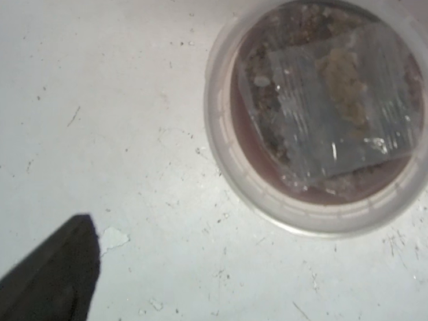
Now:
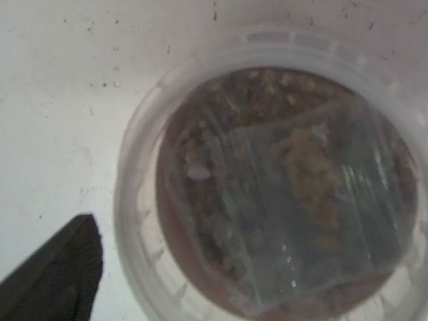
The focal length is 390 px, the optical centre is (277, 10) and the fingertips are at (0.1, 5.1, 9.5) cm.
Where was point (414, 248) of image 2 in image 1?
[420, 144]
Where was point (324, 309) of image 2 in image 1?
[351, 188]
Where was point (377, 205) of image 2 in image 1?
[393, 106]
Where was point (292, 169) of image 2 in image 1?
[330, 78]
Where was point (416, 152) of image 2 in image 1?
[422, 66]
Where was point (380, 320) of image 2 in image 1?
[393, 196]
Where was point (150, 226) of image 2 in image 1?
[226, 119]
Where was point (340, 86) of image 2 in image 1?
[367, 14]
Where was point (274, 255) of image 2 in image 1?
[315, 145]
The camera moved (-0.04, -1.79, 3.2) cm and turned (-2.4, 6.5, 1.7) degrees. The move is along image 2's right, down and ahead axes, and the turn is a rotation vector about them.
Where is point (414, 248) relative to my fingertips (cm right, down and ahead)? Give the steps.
Match in image 1: (420, 144)
Lens distortion: small
Corrected for the turn = (420, 144) rotated by (2.4, -6.5, -1.7) degrees = (374, 118)
Disparity in y = 118 − 248 = -130 px
Pixels from centre = 118 − 10 = 108 px
Depth = (focal length × move down − pixels from centre × move ahead) ÷ disparity = (390 × (-1.79) − 108 × 3.2) ÷ (-130) = (-698.1 − 345.6) ÷ (-130) = -1043.7 ÷ (-130) = 8.0 cm
Right of the camera ≈ 2.8 cm
Down from the camera ≈ 4.6 cm
From the fingertips = (right, down, depth) − fingertips = (2.8, 4.6, 8.0) − (0.1, 5.1, 9.5) = (2.7, -0.5, -1.5) cm
Between the fingers? maybe
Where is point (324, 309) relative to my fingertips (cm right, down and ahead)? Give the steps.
Match in image 1: (351, 188)
Lens distortion: small
Corrected for the turn = (351, 188) rotated by (2.4, -6.5, -1.7) degrees = (310, 165)
Disparity in y = 165 − 309 = -144 px
Pixels from centre = 165 − 10 = 155 px
Depth = (focal length × move down − pixels from centre × move ahead) ÷ disparity = (390 × (-1.79) − 155 × 3.2) ÷ (-144) = (-698.1 − 496) ÷ (-144) = -1194.1 ÷ (-144) = 8.3 cm
Right of the camera ≈ 1.0 cm
Down from the camera ≈ 5.9 cm
From the fingertips = (right, down, depth) − fingertips = (1.0, 5.9, 8.3) − (0.1, 5.1, 9.5) = (0.9, 0.8, -1.2) cm
Between the fingers? yes
